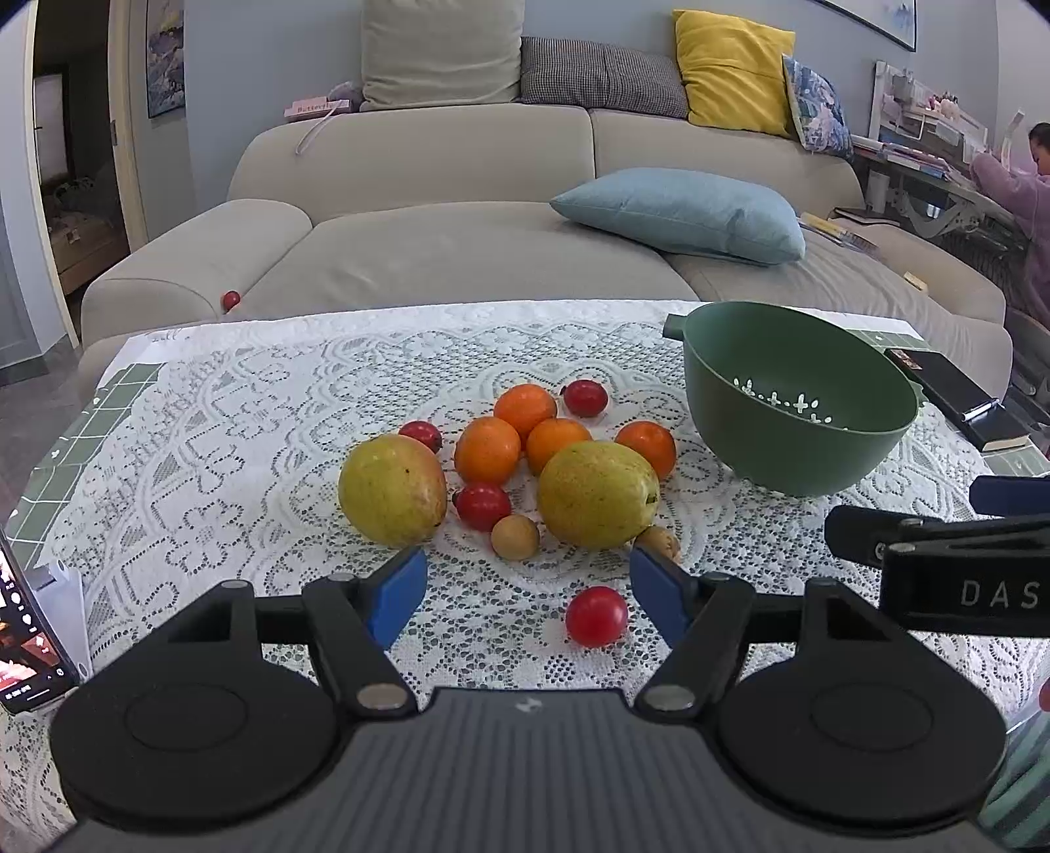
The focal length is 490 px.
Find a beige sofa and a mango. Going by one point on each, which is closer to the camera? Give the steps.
Beige sofa: pixel (460, 217), depth ≈ 87.7 cm
Mango: pixel (392, 489), depth ≈ 25.2 cm
Compare the depths: 25.2 < 87.7
Answer: mango
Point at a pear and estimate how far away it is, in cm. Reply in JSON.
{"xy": [598, 494], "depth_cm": 25.1}
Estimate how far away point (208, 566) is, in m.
0.258
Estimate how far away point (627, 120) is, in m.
1.128
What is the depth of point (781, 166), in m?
1.185
